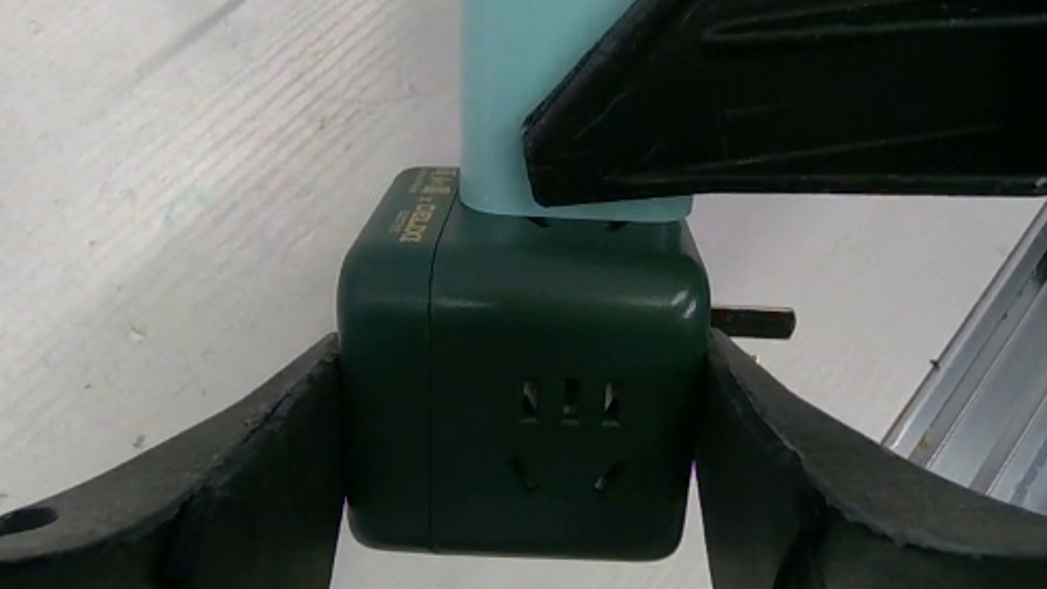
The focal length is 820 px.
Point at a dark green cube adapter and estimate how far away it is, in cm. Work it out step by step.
Position in the image: (526, 354)
Endpoints: (342, 356), (704, 372)
Size in the image = sqrt((704 - 342)^2 + (372 - 356)^2) = 362 px
Real size ≈ 5.6 cm
Distance from the camera = focal length * real size / size in the image = 820 * 5.6 / 362 = 12.7 cm
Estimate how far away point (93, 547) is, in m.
0.06
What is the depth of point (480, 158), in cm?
13.6
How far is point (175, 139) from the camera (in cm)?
23.1
